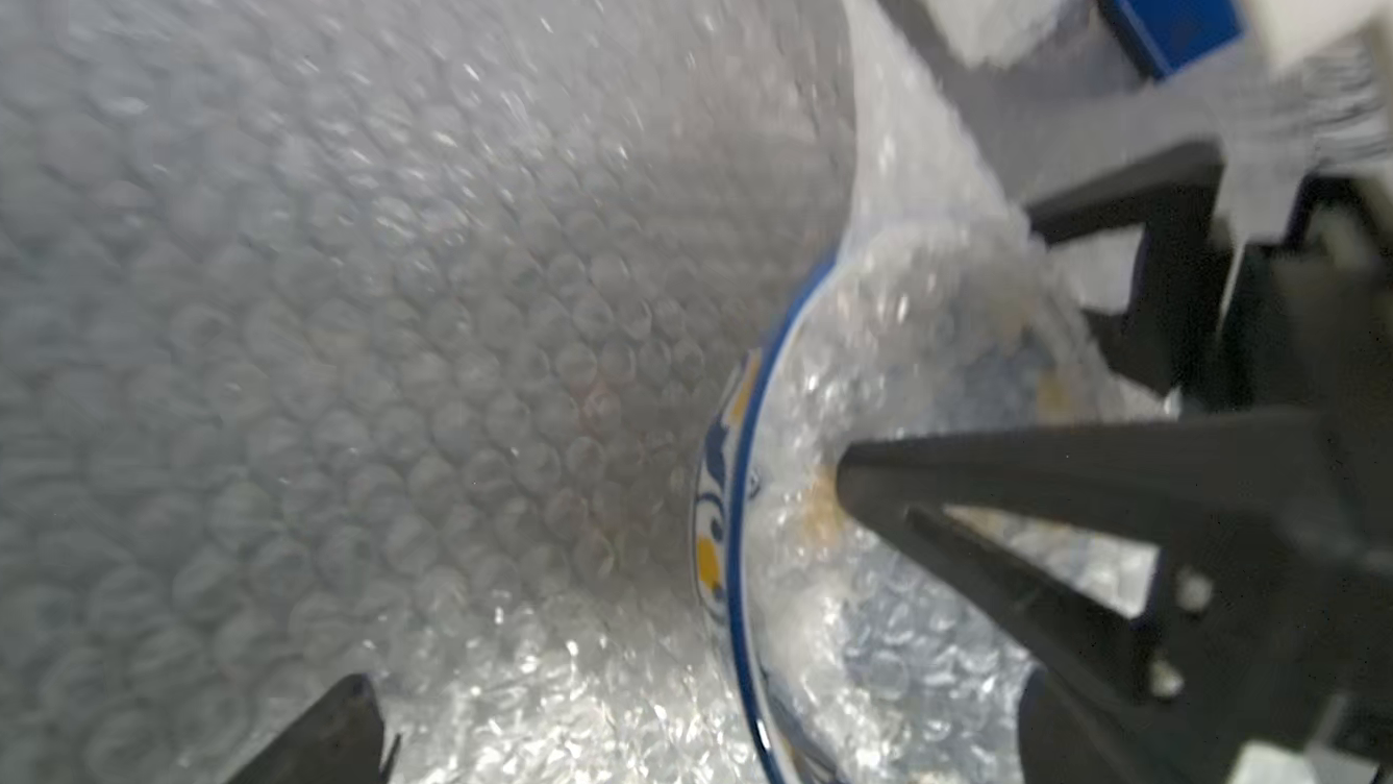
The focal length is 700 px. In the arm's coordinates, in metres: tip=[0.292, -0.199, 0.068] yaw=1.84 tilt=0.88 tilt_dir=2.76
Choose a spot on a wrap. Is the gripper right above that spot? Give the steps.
Wrap: pixel (135, 313)
Where the gripper would land: (549, 618)
Error right in the image ~ -0.068 m
Error up in the image ~ 0.049 m
Image right, in the arm's axes = (cos(yaw), sin(yaw)) = (cos(1.84), sin(1.84)) = (-0.266, 0.964)
Image up, in the arm's axes = (-sin(yaw), cos(yaw)) = (-0.964, -0.266)
Move = error right * image right + error up * image up = -0.068 * (-0.266, 0.964) + 0.049 * (-0.964, -0.266) = (-0.029, -0.079) m
Target = tip + move = (0.292, -0.199) + (-0.029, -0.079) = (0.263, -0.278) m
Distance to move = sqrt((-0.029)**2 + (-0.079)**2) = 0.084 m
Lined up (within 0.02 m)? 0.084 >= 0.02, so no
